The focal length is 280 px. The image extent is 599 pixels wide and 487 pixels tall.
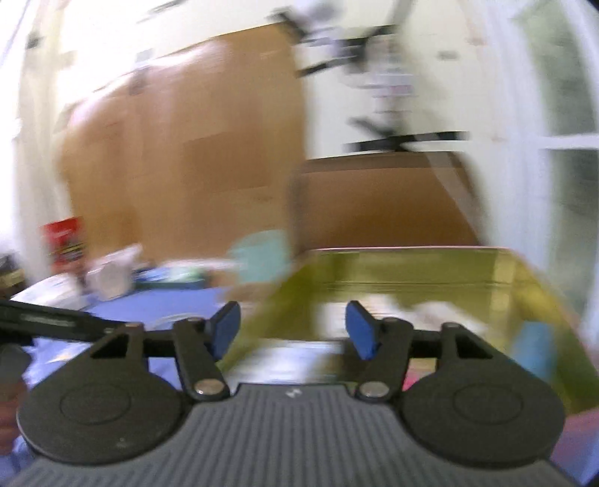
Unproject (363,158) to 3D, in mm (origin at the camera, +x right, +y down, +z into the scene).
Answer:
(125, -153, 478)

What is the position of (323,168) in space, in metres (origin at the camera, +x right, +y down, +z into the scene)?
(0.053, -0.136, 0.491)

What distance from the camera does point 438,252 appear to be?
0.36 metres

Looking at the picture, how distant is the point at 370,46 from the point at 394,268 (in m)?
0.39

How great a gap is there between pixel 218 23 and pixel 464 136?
57.8 cm

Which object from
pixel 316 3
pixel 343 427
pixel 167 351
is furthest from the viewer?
pixel 316 3

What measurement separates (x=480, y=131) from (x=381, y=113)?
210mm

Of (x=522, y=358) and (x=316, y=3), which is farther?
(x=316, y=3)

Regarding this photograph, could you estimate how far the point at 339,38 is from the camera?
36.4 centimetres

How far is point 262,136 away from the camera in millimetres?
505

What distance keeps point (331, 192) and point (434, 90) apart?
295mm

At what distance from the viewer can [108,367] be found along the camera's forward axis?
55mm

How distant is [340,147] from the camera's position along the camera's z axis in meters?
0.49

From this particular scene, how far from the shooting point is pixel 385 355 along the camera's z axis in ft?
0.23

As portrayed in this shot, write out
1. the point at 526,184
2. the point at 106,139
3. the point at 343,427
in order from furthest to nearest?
the point at 106,139
the point at 526,184
the point at 343,427

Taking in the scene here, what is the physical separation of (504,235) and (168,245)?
2.402 ft

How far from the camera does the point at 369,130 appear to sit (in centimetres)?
47.6

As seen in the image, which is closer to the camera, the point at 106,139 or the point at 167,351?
the point at 167,351

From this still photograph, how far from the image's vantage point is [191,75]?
49.7 centimetres

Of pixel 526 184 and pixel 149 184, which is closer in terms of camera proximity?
pixel 526 184

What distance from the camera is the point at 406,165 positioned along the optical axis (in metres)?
0.46

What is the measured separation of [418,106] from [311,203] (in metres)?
0.28

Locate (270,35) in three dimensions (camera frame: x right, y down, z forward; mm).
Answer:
(-48, -422, 453)
